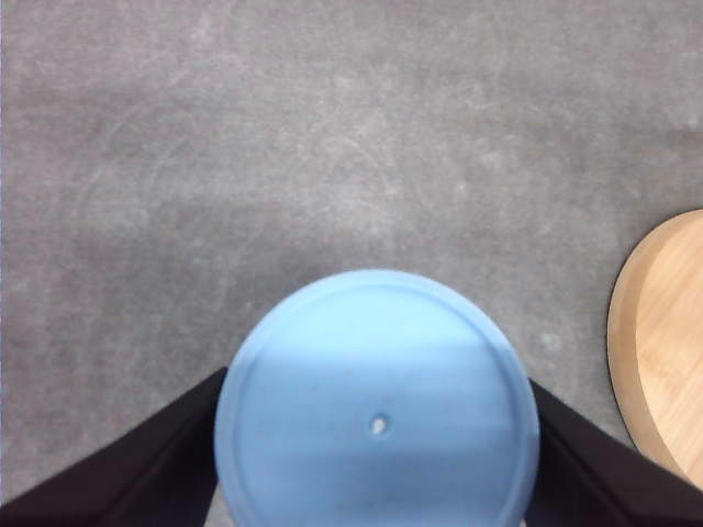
From the lens, the cup at pixel (376, 407) is about 9.1 cm away.
Relative to the camera, point (36, 432) sits at a depth of 17.6 cm.
Of point (10, 328) and point (607, 240), the camera is farther from point (607, 240).
Comparing point (687, 392) with point (551, 438), the object at greater depth is point (687, 392).
